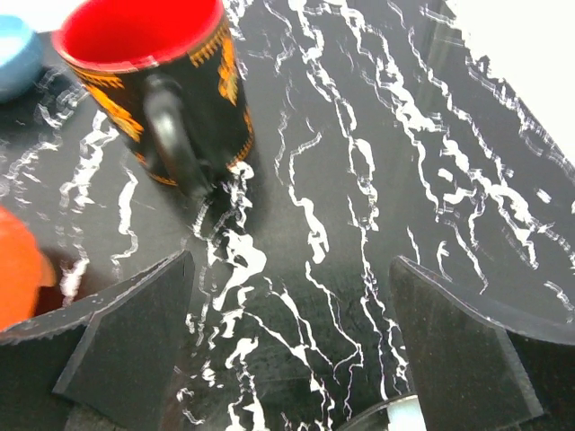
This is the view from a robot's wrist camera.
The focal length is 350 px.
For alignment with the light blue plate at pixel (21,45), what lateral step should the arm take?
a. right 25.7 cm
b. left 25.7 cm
b.
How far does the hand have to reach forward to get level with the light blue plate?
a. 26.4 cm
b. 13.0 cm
a.
